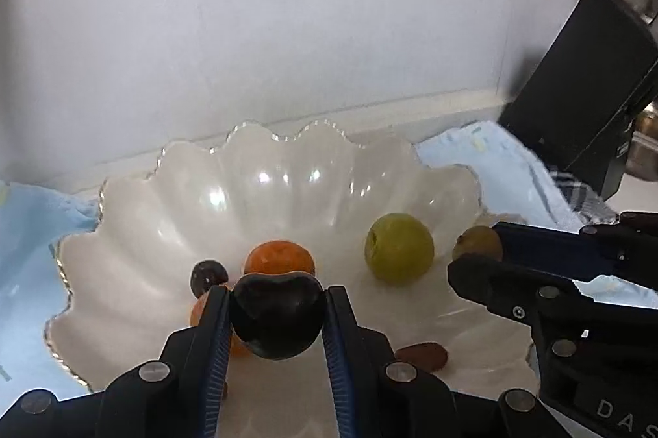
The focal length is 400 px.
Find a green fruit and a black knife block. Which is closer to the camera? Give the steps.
Green fruit: pixel (398, 245), depth ≈ 24.8 cm
Black knife block: pixel (575, 110), depth ≈ 34.0 cm
Compare the depths: 24.8 < 34.0
Closer to the camera: green fruit
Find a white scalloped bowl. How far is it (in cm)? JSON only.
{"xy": [315, 189], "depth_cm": 32.1}
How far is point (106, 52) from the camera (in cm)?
25.4
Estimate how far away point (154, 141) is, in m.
0.312
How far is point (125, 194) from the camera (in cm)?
26.4
